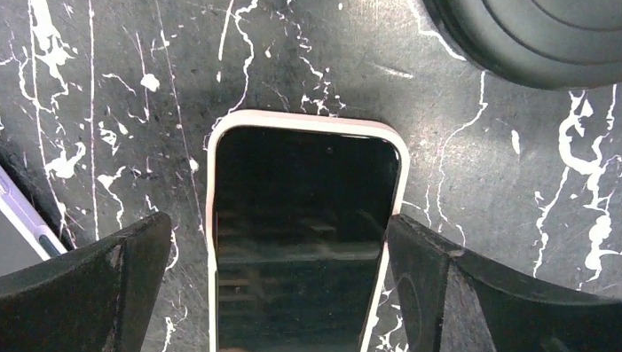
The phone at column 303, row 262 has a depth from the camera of 17 cm.
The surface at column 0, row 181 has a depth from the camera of 15 cm.
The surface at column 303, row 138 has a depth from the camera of 14 cm.
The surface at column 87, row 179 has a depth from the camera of 16 cm.
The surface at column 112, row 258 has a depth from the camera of 10 cm.
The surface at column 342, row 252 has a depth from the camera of 16 cm.
